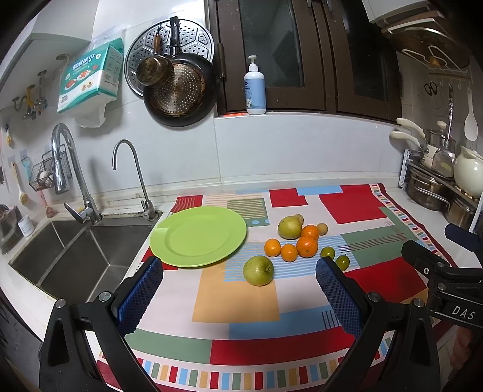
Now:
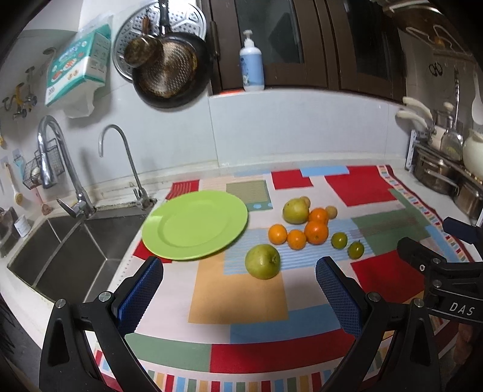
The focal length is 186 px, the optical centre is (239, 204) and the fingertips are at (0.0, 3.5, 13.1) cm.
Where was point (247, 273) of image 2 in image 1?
[244, 280]
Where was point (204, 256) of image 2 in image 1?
[206, 264]
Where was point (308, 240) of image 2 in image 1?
[299, 253]
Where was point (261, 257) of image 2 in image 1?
[257, 266]
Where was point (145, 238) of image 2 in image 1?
[153, 247]
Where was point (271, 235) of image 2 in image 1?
[266, 248]
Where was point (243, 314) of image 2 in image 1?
[241, 315]
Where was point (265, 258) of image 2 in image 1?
[261, 267]
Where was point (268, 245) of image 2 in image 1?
[263, 256]
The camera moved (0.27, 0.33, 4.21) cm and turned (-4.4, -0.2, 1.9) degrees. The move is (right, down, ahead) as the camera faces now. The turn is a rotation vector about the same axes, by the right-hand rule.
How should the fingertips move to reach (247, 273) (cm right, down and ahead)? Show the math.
In image 1: (244, 280)
Lens distortion: small
Corrected for the turn = (244, 280) rotated by (4.4, 0.2, -1.9) degrees = (247, 264)
Parallax in y = 264 - 273 = -9 px, too small to triangulate
Depth ~ 26.3 cm
Right of the camera ~ 1.2 cm
Down from the camera ~ 10.3 cm
Offset = (right, down, depth) - fingertips = (1.2, 10.3, 26.3) - (0.0, 3.5, 13.1) = (1.2, 6.8, 13.2) cm
Between the fingers? no
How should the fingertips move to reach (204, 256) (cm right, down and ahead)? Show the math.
In image 1: (206, 264)
Lens distortion: small
Corrected for the turn = (206, 264) rotated by (4.4, 0.2, -1.9) degrees = (209, 250)
Parallax in y = 250 - 256 = -6 px, too small to triangulate
Depth ~ 30.1 cm
Right of the camera ~ -5.9 cm
Down from the camera ~ 8.7 cm
Offset = (right, down, depth) - fingertips = (-5.9, 8.7, 30.1) - (0.0, 3.5, 13.1) = (-5.9, 5.2, 17.0) cm
Between the fingers? no
